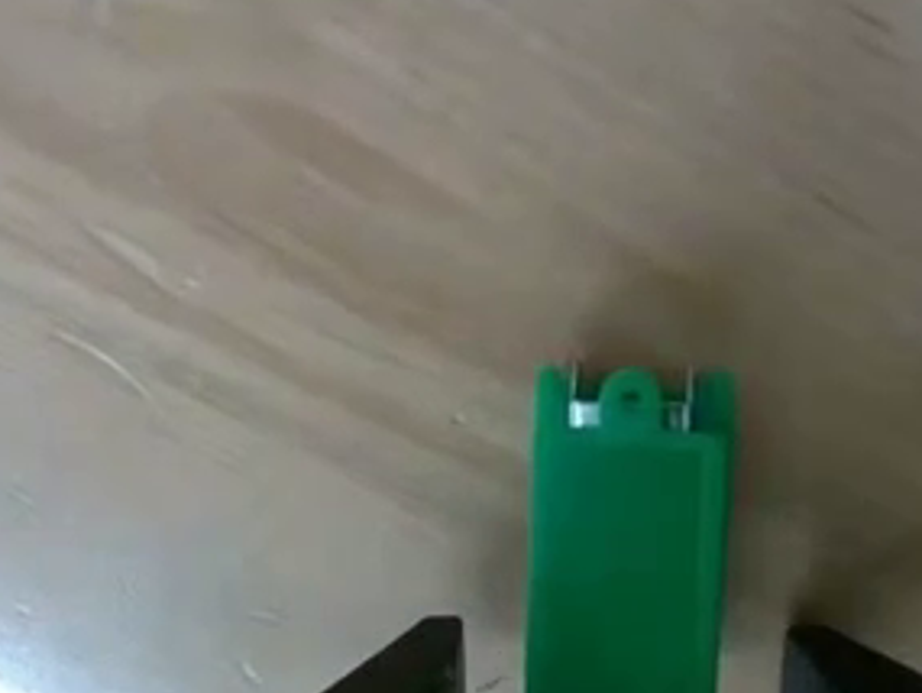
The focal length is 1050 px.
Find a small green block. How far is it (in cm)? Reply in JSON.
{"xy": [629, 445], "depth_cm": 8.4}
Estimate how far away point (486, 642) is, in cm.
9.4
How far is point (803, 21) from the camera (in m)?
0.085
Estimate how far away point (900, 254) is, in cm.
9.1
